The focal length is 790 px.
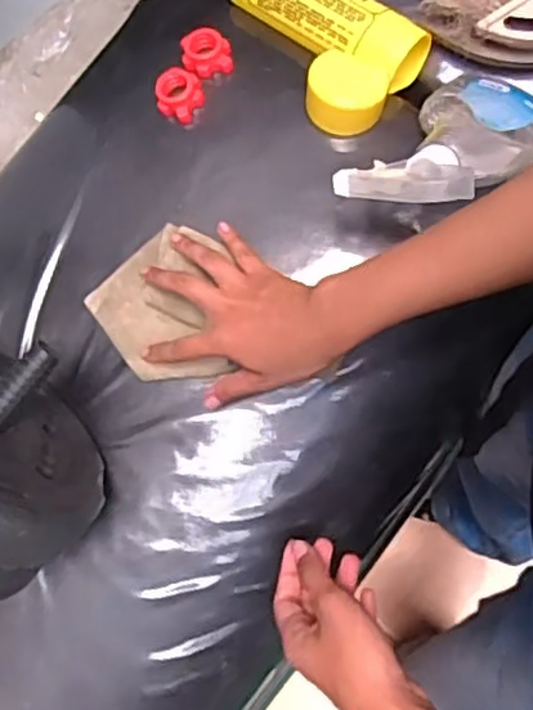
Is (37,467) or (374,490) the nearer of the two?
(37,467)

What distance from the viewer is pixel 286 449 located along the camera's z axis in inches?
24.01

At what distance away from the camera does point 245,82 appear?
2.149ft

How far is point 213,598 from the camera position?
2.026 ft

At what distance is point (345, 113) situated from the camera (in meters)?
0.604

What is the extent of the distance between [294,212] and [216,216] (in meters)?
0.062

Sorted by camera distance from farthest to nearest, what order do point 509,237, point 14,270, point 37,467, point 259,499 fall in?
point 14,270
point 259,499
point 37,467
point 509,237

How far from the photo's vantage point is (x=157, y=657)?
0.618 m

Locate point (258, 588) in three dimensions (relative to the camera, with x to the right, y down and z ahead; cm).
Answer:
(-0.6, 16.6, 61.9)

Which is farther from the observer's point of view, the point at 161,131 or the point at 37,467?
the point at 161,131

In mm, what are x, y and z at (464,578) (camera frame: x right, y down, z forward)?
(290, 316, 1233)

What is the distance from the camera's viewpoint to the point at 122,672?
61.9cm

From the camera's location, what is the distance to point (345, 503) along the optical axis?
2.053 ft

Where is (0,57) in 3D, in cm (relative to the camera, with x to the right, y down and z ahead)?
(-48.2, -53.8, 135.0)

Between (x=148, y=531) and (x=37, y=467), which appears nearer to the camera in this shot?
(x=37, y=467)

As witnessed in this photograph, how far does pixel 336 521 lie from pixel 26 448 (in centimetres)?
23.5

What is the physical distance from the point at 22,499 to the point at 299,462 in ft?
0.676

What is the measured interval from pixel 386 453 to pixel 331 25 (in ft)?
1.156

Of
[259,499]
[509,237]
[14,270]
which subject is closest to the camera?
[509,237]

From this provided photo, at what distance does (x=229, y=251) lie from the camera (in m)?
0.571

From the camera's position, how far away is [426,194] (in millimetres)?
500

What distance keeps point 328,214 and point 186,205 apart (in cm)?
11.7

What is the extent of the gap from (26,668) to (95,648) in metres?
0.053
